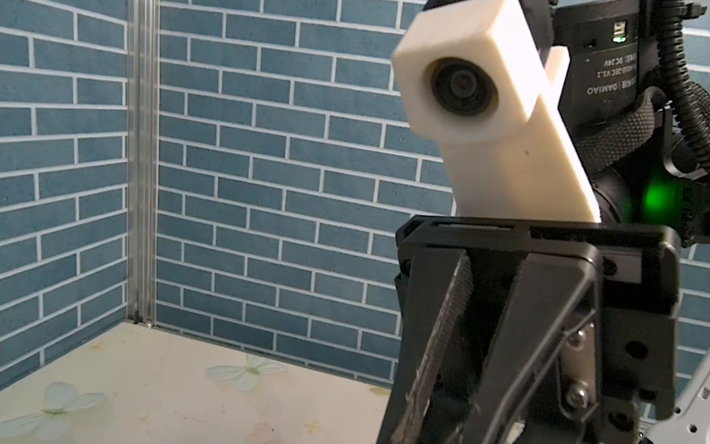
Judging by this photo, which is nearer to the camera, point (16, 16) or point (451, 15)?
point (451, 15)

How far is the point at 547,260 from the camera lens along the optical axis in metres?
0.126

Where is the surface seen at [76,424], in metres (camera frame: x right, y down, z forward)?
(-0.333, 0.227, 0.584)

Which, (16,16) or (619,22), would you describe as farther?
(16,16)

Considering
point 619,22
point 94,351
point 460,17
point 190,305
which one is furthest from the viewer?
point 190,305

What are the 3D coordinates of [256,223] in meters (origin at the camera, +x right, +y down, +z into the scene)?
(-0.164, 0.003, 0.787)

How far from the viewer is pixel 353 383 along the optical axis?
2.310ft

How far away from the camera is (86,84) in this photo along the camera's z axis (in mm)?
697

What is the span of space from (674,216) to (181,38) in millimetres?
754

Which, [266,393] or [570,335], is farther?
[266,393]

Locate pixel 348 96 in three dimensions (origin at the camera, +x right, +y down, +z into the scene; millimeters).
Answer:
(-8, -181, 691)

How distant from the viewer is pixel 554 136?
0.123 metres

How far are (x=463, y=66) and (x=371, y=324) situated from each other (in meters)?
0.684

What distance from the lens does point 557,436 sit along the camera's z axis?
0.430ft

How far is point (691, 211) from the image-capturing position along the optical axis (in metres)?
0.205

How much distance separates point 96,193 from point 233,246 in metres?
0.220

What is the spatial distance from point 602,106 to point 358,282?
1.963 ft

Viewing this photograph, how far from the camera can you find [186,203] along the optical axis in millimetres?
819

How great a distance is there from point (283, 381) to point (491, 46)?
66.6cm

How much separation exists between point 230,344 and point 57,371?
0.260m

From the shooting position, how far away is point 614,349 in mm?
133

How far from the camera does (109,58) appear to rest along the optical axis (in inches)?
28.61

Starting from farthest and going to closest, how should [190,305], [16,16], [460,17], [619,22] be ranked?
[190,305] > [16,16] > [619,22] > [460,17]
